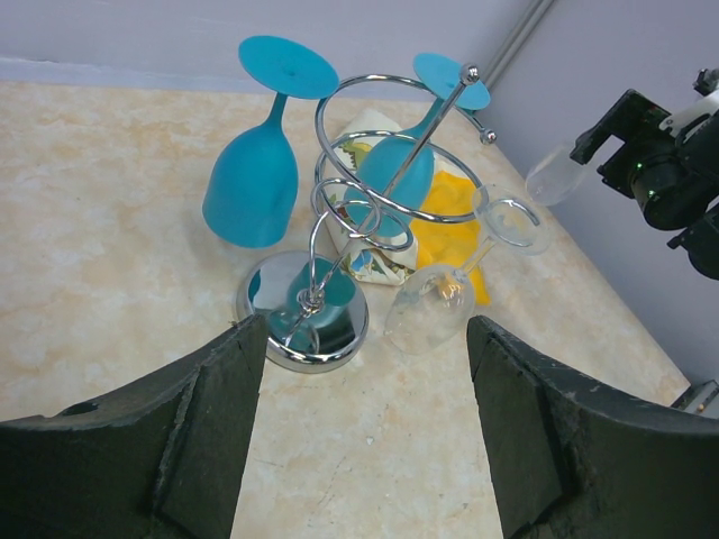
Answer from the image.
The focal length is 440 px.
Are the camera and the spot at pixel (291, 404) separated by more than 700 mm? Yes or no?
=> no
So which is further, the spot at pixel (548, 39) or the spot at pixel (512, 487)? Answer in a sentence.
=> The spot at pixel (548, 39) is deeper.
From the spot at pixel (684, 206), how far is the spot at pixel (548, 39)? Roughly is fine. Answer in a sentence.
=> It comes to 580 mm.
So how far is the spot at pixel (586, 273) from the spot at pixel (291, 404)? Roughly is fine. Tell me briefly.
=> approx 607 mm
